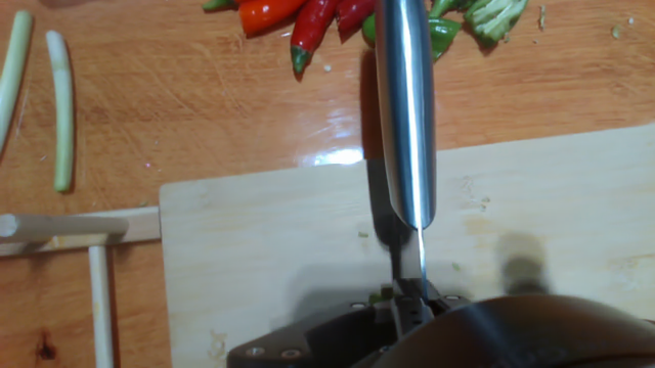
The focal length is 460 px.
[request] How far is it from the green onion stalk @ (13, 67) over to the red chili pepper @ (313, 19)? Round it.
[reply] Approx. 19 cm.
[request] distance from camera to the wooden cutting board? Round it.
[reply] Approx. 26 cm.
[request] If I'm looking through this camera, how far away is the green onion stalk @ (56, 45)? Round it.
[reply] Approx. 28 cm.
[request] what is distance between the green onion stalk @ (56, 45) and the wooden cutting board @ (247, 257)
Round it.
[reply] Approx. 17 cm.
